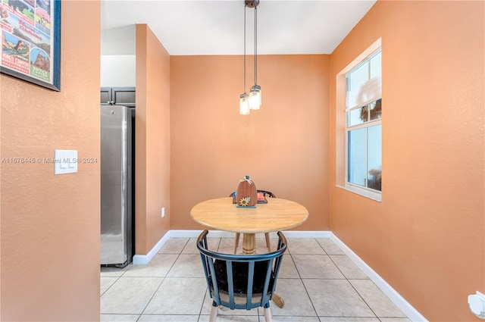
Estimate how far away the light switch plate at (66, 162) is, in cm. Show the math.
Edge pixels: (66, 149), (66, 174)
Actual size ≈ 11.9 cm
Size in pixels = 174 - 149 = 25 px
Focal length ≈ 200 px
Depth = focal length * actual size / size in pixels = 200 * 11.9 / 25 = 95.2 cm
